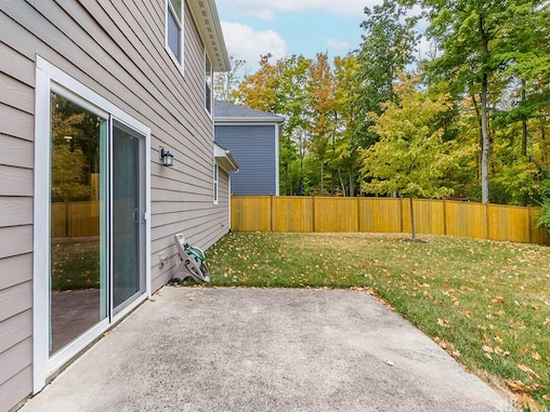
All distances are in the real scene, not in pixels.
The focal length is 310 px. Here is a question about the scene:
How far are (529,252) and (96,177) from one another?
10.2 metres

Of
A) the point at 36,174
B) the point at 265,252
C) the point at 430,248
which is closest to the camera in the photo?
the point at 36,174

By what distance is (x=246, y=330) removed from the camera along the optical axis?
293 cm

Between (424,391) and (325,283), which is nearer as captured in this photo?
(424,391)

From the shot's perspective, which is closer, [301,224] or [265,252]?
[265,252]

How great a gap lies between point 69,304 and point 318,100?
18843 mm

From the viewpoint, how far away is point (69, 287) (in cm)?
225

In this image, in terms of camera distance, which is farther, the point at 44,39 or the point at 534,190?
the point at 534,190

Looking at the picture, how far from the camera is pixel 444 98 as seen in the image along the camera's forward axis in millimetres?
10675

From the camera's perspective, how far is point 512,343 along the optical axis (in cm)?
287

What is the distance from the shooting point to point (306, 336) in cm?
283

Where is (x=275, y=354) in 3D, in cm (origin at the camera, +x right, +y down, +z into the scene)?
(0, 116, 249)

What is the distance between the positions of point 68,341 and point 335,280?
11.7 ft

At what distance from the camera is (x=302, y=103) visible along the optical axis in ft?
65.1

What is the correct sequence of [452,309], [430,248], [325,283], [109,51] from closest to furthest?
[109,51] → [452,309] → [325,283] → [430,248]

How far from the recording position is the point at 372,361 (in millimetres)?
2413

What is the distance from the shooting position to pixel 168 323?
9.92ft

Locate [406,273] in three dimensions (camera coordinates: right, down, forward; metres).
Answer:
(2.32, 1.18, 5.64)

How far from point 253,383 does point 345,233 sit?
11.0 m

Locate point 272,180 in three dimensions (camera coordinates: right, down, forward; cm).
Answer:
(-14, -118, 1395)

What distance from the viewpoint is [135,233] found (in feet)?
11.2

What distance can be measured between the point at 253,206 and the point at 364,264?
7000 millimetres

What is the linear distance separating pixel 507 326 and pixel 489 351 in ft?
2.77
